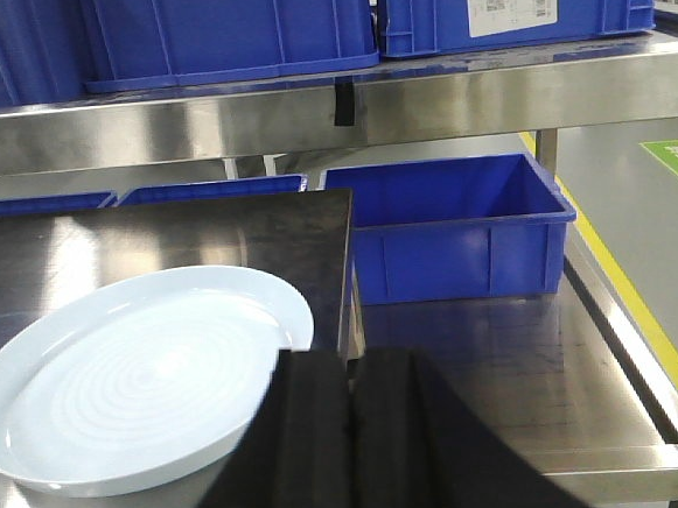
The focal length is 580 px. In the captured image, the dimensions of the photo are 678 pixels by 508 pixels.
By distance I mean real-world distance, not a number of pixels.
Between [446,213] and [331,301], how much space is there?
95.1cm

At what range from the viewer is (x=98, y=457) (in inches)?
10.86

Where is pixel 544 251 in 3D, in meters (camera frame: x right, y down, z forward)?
(0.376, -0.005, 1.061)

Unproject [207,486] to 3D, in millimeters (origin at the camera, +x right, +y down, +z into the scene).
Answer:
(-56, 99, 255)

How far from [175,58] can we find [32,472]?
508 mm

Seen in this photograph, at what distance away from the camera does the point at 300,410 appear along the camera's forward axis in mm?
94

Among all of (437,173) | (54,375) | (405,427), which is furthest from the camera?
(437,173)

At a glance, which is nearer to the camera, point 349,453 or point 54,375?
point 349,453

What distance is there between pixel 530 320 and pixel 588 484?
0.354 m

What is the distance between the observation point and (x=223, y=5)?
25.11 inches

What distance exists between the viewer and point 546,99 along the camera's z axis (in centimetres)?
49.5

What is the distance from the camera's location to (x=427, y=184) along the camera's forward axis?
1278mm

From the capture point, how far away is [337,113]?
0.514m

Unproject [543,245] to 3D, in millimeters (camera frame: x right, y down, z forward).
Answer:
(372, -16, 1055)

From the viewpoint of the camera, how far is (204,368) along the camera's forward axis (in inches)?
12.81

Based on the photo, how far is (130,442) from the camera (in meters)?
0.282

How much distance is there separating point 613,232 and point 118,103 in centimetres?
193.8

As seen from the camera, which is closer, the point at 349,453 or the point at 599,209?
the point at 349,453

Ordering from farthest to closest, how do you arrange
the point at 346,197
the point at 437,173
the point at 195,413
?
the point at 437,173 → the point at 346,197 → the point at 195,413

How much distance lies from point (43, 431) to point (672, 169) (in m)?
2.711

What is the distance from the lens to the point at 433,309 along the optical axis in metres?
1.117

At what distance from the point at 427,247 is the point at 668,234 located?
1340mm

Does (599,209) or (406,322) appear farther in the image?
(599,209)
